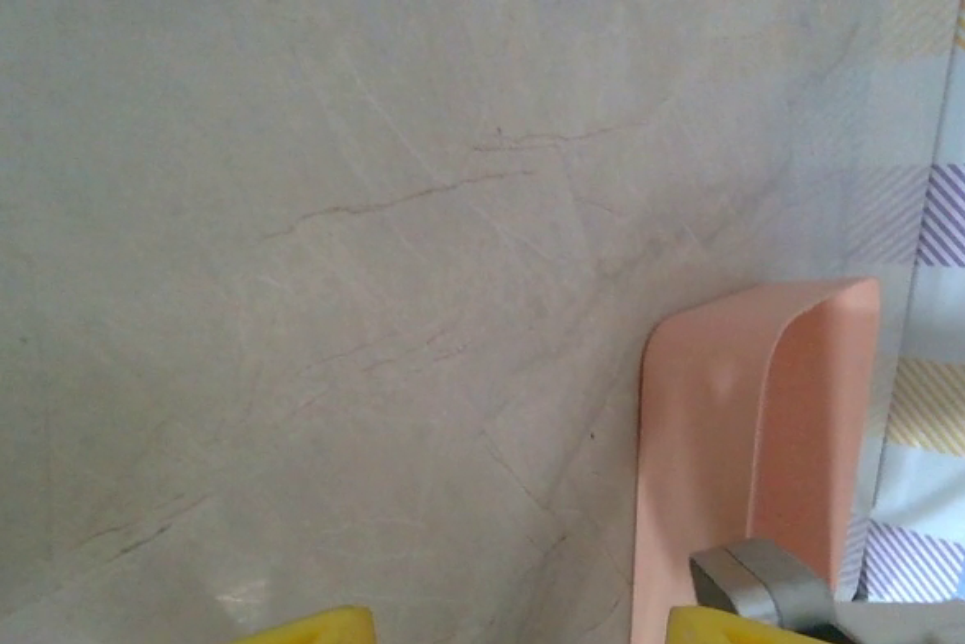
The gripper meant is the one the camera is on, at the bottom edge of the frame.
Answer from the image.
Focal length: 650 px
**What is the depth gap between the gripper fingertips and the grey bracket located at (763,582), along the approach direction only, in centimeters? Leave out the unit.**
5.2

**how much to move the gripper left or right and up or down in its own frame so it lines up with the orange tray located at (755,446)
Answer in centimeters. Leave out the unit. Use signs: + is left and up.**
[-7.0, -2.3]

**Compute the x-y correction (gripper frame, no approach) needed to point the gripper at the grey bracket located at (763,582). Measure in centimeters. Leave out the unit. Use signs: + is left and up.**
[-5.9, -3.6]

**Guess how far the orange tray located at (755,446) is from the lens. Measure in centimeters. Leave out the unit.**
18.8

